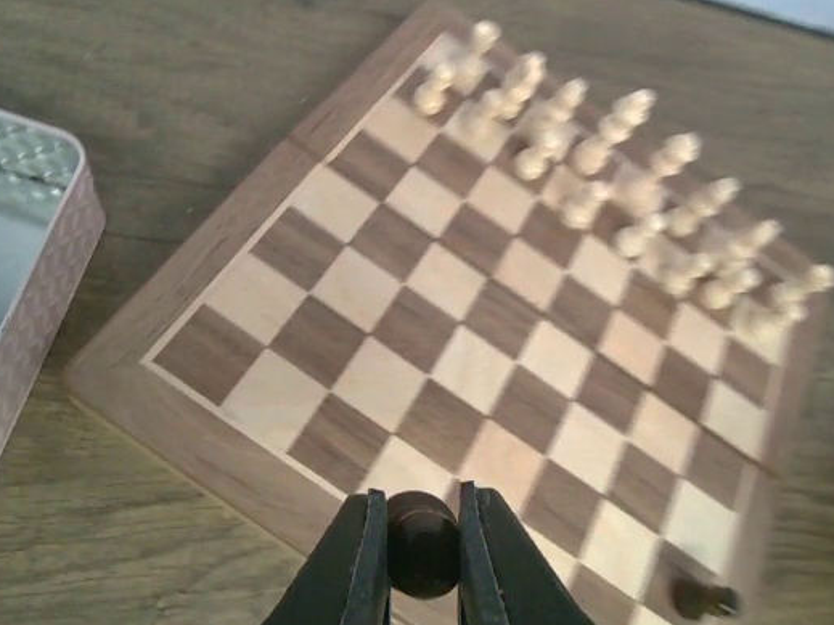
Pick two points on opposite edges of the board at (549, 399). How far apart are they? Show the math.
True span ≈ 28.6 cm
Edge pixels: (240, 187), (764, 548)
Span in the image = sqrt((764 - 240)^2 + (548 - 187)^2) = 636 px
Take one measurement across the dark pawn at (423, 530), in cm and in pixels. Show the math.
True span ≈ 1.6 cm
Edge pixels: (423, 492), (423, 598)
Span in the image = 598 - 492 = 106 px
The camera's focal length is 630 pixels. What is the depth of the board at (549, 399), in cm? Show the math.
Depth = focal length * true span / span in the image = 630 * 28.6 / 636 = 28.3 cm
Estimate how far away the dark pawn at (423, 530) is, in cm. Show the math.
Depth = focal length * true span / span in the image = 630 * 1.6 / 106 = 9.5 cm
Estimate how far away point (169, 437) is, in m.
0.227
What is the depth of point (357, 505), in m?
0.085
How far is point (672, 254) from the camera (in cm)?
33.9
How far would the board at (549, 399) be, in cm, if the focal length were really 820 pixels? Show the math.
Depth = focal length * true span / span in the image = 820 * 28.6 / 636 = 36.9 cm
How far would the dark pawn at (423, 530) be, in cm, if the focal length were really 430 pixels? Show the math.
Depth = focal length * true span / span in the image = 430 * 1.6 / 106 = 6.5 cm
